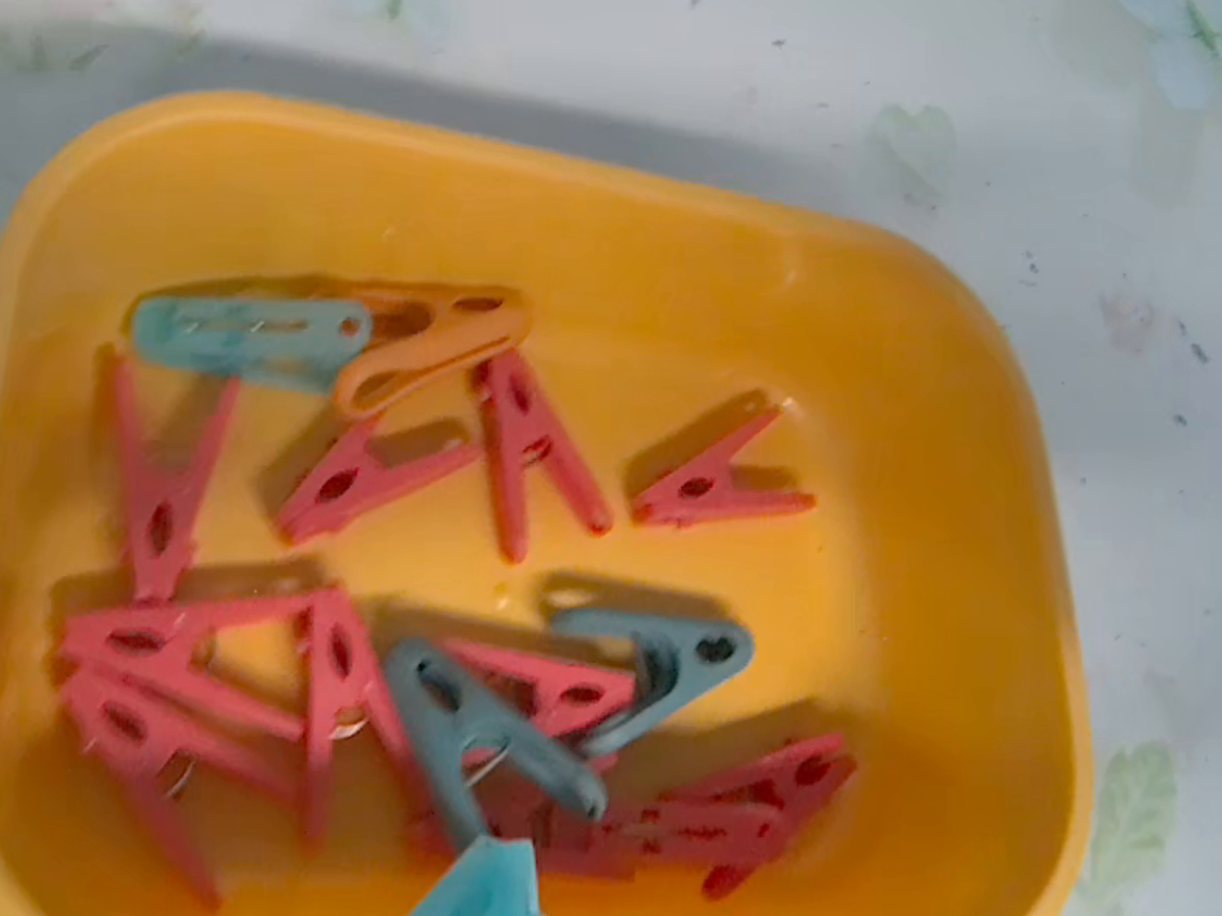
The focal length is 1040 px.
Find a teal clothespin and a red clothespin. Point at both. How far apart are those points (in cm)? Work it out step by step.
Teal clothespin: at (280, 343), depth: about 25.8 cm
Red clothespin: at (527, 433), depth: about 27.6 cm
Offset in the image plane: about 6.6 cm
Depth offset = 27.6 - 25.8 = 1.8 cm
Distance = sqrt(offset in the image plane^2 + depth offset^2) = sqrt(6.6^2 + 1.8^2) = 6.8 cm
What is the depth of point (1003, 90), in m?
0.398
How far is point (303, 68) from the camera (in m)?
0.296
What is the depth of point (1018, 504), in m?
0.262
